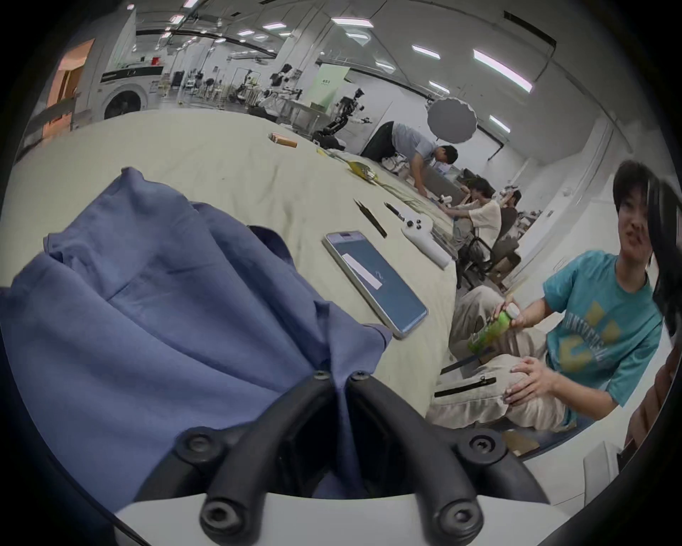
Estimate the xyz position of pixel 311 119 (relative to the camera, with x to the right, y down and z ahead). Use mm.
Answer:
(-808, -4104, 4333)

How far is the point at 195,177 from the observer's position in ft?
0.703

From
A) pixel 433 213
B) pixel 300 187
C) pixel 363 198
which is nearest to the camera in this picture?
pixel 300 187

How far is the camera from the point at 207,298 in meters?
0.094

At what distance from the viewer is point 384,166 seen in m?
2.105

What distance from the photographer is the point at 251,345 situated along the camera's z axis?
96 mm

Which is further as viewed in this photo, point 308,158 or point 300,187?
point 308,158

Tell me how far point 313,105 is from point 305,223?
5.195 m

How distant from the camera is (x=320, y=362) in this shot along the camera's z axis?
0.104 metres

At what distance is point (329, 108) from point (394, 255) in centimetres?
516.9

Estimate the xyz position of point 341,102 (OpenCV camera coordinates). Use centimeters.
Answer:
(0.6, -345.8, 311.4)

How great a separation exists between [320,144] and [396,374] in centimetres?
422.6

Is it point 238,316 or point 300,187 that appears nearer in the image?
point 238,316

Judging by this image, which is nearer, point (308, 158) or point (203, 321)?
point (203, 321)

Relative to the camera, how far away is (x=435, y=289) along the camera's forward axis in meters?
0.303

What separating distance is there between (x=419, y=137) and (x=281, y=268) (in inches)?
93.86

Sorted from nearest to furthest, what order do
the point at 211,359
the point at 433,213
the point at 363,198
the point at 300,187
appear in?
the point at 211,359 < the point at 300,187 < the point at 363,198 < the point at 433,213

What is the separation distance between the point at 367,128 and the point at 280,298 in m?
4.924

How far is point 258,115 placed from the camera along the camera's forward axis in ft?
10.662

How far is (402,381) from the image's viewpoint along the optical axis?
0.517ft

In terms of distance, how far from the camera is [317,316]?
4.65 inches

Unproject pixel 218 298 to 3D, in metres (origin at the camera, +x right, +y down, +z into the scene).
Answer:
(-0.066, 0.014, 0.095)

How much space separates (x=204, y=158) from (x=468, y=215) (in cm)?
212.2
